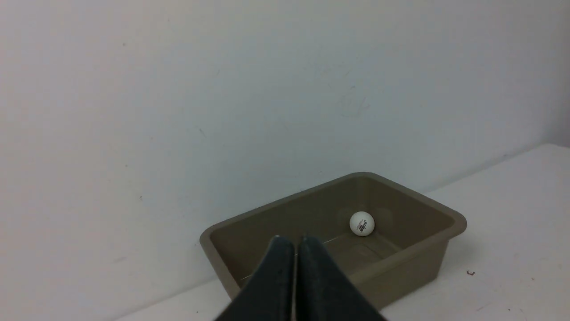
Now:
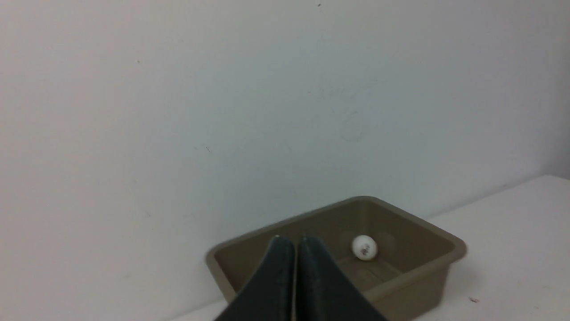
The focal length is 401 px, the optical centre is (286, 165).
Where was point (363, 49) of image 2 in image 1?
out of view
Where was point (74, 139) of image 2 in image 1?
out of view
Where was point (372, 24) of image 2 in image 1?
out of view
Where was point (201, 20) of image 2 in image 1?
out of view
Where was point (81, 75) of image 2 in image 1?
out of view
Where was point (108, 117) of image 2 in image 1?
out of view
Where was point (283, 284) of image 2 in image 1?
on the gripper
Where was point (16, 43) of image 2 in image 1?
out of view
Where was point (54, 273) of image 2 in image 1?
out of view
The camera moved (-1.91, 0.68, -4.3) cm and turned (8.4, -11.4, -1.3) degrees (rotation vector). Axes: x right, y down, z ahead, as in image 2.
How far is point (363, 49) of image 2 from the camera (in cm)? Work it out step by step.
In image 1: out of view, so can't triangulate
Estimated depth ≈ 56.0 cm
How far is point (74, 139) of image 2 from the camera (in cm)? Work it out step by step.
In image 1: out of view, so can't triangulate
Estimated depth ≈ 45.0 cm
